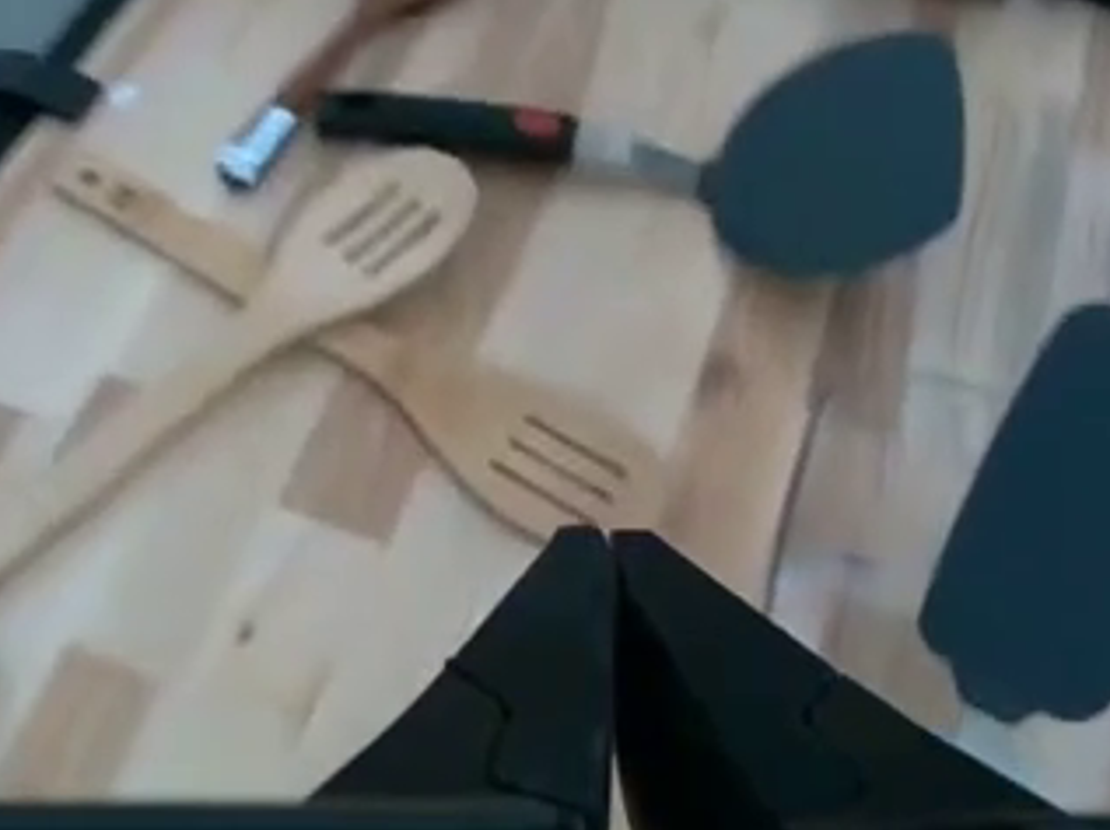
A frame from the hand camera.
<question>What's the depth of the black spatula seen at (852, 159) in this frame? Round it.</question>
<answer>18 inches</answer>
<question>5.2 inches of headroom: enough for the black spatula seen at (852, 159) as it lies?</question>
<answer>yes</answer>
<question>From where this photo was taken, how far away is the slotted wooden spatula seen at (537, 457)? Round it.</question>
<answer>17 inches</answer>
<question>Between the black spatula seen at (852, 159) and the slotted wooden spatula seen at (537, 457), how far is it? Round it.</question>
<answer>7 inches</answer>
